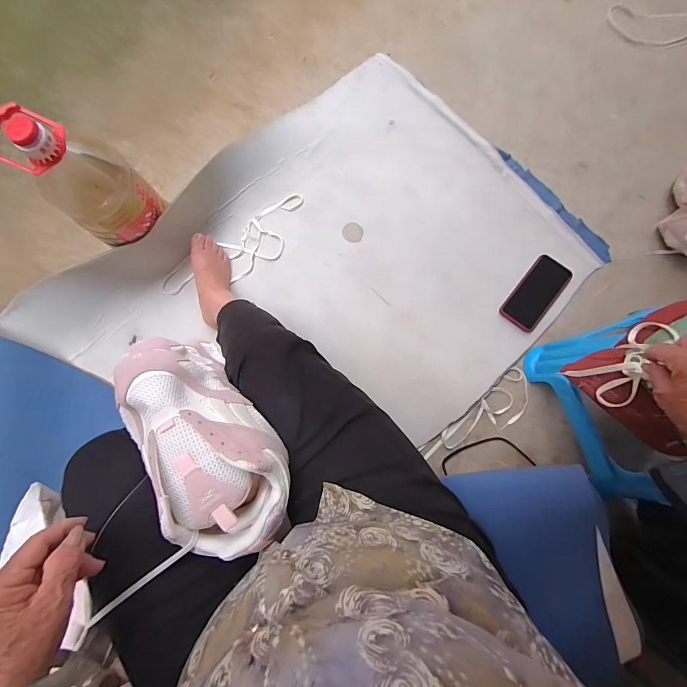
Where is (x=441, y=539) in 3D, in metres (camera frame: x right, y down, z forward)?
(0.094, 0.189, 0.339)

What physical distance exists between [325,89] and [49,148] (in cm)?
62.4

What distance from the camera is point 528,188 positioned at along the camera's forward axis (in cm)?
79.6

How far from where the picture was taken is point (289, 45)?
0.900 metres

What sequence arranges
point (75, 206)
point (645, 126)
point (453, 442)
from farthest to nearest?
1. point (645, 126)
2. point (453, 442)
3. point (75, 206)

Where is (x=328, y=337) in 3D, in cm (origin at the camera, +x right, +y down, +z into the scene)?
(-3.1, -1.2, 75.0)

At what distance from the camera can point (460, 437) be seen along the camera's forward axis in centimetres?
72.4

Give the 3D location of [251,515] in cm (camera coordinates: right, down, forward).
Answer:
(-9.5, 17.9, 36.5)

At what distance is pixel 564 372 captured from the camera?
53.3cm

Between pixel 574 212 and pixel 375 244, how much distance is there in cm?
46.4

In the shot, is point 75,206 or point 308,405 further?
point 75,206

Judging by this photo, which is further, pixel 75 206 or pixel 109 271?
pixel 109 271

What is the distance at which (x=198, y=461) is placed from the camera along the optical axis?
0.346 m

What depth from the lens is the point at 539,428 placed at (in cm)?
72.4

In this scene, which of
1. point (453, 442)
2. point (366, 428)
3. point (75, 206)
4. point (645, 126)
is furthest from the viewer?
point (645, 126)

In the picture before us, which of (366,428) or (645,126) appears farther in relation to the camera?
(645,126)

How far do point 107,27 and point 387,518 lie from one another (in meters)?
1.327

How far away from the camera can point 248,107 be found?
2.802 feet

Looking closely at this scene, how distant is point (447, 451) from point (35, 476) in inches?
34.18

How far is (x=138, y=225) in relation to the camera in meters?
0.656

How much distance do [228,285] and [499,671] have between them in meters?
0.746

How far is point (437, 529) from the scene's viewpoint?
347 mm

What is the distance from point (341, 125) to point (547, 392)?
2.511ft
